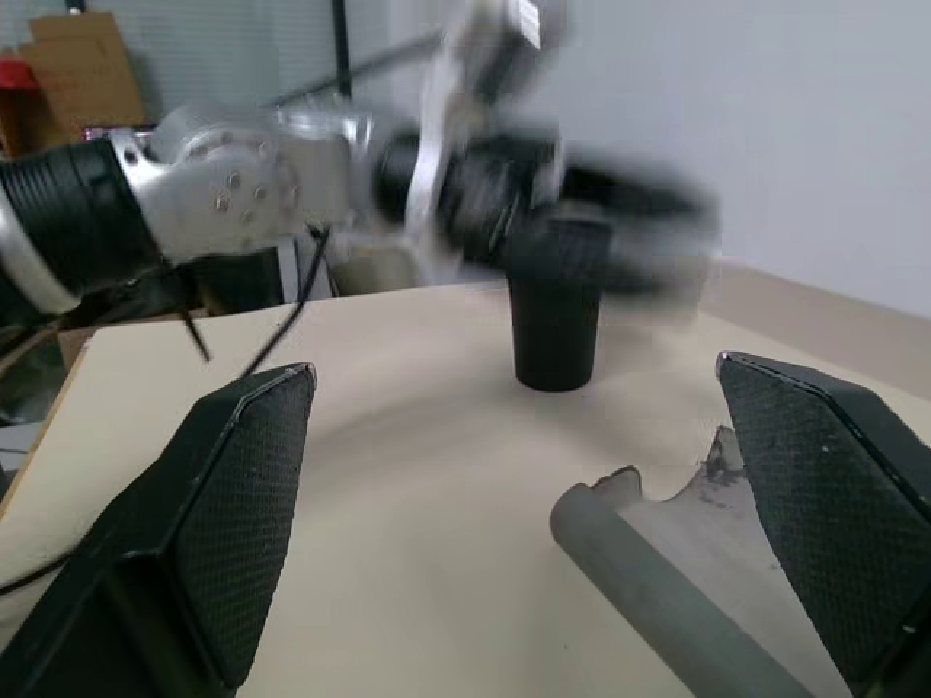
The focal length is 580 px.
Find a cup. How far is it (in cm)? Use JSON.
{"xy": [556, 319], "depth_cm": 40.0}
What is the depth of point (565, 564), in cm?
26.4
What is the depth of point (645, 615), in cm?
22.6
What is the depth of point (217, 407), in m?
0.07
